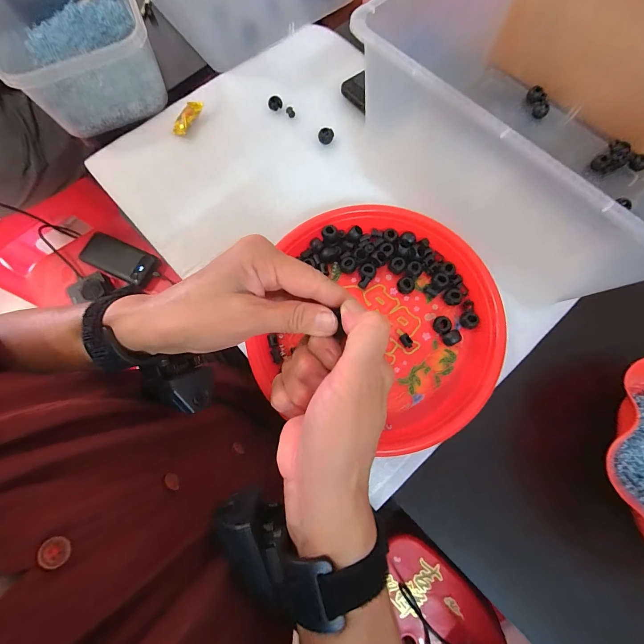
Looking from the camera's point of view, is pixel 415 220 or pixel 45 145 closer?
pixel 415 220

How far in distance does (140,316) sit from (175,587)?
0.148 metres

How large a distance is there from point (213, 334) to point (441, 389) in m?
0.221

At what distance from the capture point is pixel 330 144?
387 millimetres

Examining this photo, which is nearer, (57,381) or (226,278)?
(226,278)

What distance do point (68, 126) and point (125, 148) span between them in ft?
0.235

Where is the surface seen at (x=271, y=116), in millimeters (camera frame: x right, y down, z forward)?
(-65, -265, 402)

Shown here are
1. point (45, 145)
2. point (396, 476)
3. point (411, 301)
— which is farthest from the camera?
point (45, 145)

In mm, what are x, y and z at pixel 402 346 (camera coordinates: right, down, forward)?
(81, 25, 312)

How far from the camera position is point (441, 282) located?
0.320 metres

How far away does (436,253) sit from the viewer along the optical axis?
1.098 feet

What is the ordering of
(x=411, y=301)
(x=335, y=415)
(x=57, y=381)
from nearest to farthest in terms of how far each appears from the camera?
(x=335, y=415), (x=57, y=381), (x=411, y=301)

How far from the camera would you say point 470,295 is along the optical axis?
318 mm

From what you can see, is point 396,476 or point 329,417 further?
point 396,476

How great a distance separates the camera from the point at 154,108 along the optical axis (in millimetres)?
405

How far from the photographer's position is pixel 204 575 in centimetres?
17.6

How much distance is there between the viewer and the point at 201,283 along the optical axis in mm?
180

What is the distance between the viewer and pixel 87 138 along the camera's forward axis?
0.403 m

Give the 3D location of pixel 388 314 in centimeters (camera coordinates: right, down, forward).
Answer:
(6.8, -0.8, 32.3)

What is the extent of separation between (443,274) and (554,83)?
1.147ft

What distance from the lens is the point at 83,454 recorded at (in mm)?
175

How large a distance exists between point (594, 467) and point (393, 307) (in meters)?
0.265

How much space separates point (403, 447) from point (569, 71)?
1.704 ft
